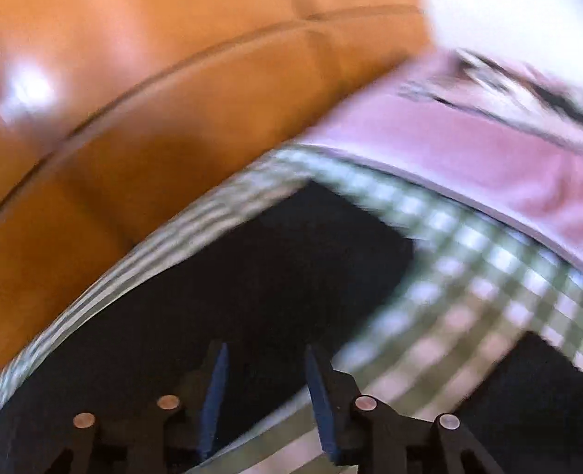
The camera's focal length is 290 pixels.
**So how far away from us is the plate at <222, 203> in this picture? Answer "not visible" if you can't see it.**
not visible

